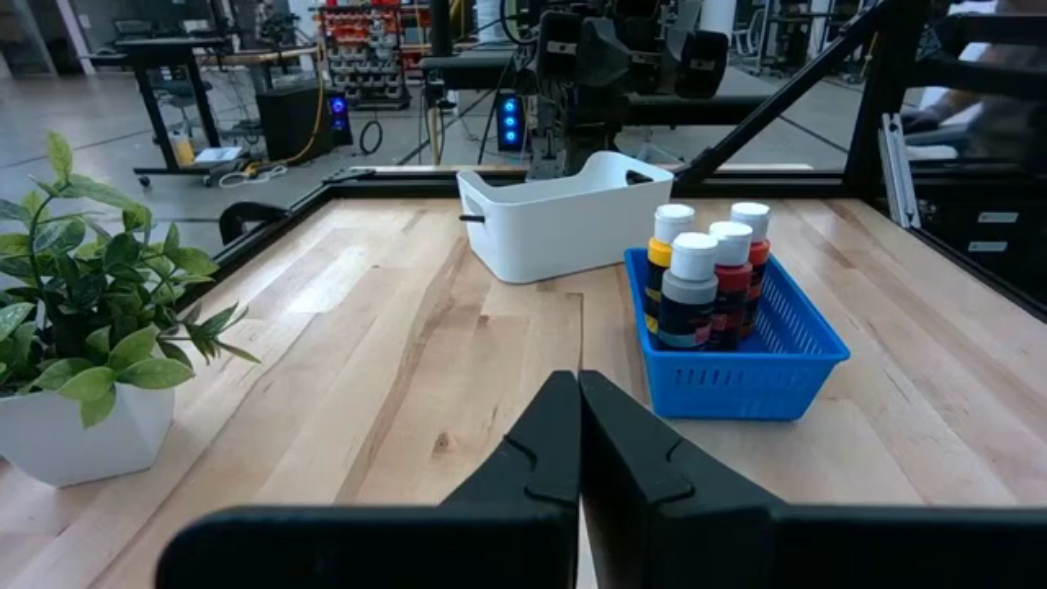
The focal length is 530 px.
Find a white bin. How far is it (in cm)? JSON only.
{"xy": [561, 226], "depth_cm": 48.4}
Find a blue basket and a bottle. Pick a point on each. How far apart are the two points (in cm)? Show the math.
Blue basket: pixel (754, 383), depth ≈ 30.2 cm
Bottle: pixel (689, 283), depth ≈ 32.1 cm
Difference in the image plane ≈ 6.6 cm
Depth difference = 32.1 - 30.2 = 1.9 cm
Straight-line distance = √(difference in the image plane² + depth difference²) = √(6.6² + 1.9²) = 6.9 cm
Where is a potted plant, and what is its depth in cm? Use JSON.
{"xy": [71, 385], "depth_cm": 22.2}
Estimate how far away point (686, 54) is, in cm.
49.8
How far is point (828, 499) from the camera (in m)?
0.27
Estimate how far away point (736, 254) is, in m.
0.33
